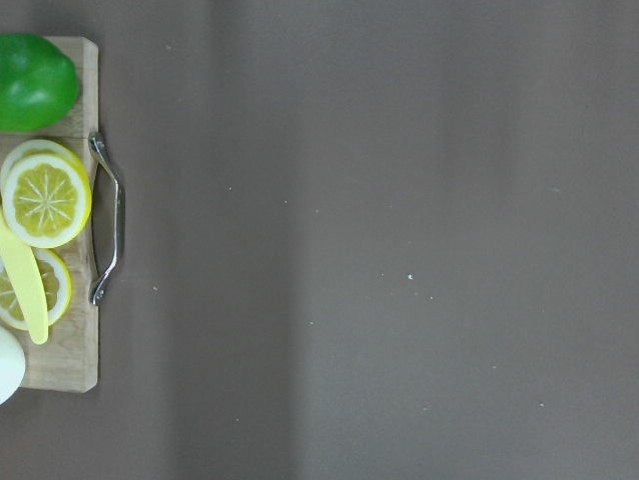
Operator: Estimate the camera's range to the spot at pixel 223,195. Report lengths in mm. A rough figure will do. Leave out the unit.
Robot: 316
Operator: Please report the distance between the lens and the spot at pixel 55,22. Report lengths in mm. A rough figure will do. Leave out the unit.
Robot: 316
Operator: Say how far the spot at pixel 223,195 is from the spot at pixel 161,70. Report lengths in mm. A rough figure will do. Leave out the unit.
Robot: 93
Operator: How far away does the spot at pixel 161,70 sit from the point where this was shot (mm)? A rough figure will do. Leave out the unit.
Robot: 312
